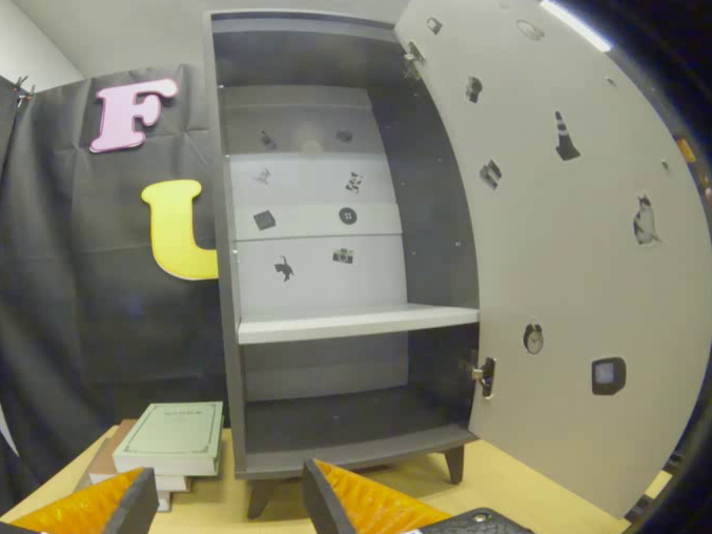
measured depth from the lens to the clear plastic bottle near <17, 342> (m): Clear plastic bottle not visible.
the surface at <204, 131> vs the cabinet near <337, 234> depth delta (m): 0.163
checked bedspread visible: No.
